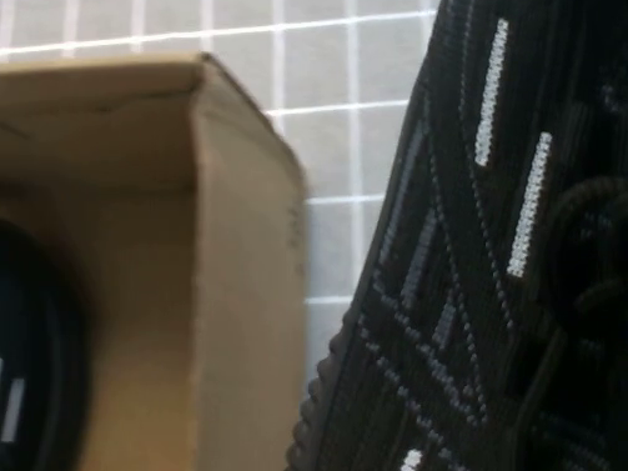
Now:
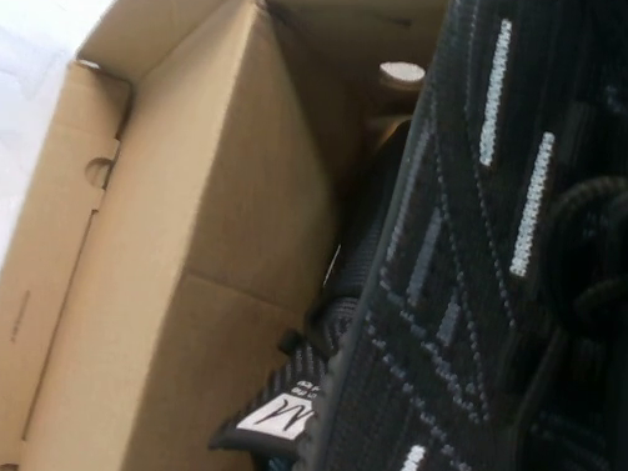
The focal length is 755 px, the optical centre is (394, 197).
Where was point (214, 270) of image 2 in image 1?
out of view
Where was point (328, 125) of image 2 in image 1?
out of view
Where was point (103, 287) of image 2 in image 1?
out of view
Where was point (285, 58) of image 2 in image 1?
out of view
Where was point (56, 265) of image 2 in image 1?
out of view
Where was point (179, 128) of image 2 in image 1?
out of view
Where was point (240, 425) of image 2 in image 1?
out of view
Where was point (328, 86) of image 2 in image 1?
out of view
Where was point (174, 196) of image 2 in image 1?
out of view
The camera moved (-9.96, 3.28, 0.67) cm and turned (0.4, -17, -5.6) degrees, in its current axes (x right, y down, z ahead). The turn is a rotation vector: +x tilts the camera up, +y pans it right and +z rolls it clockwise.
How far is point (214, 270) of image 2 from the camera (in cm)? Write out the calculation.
In image 1: out of view, so can't triangulate
Depth ≈ 31.6 cm
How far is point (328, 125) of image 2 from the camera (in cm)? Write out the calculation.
In image 1: out of view, so can't triangulate
Depth ≈ 38.9 cm
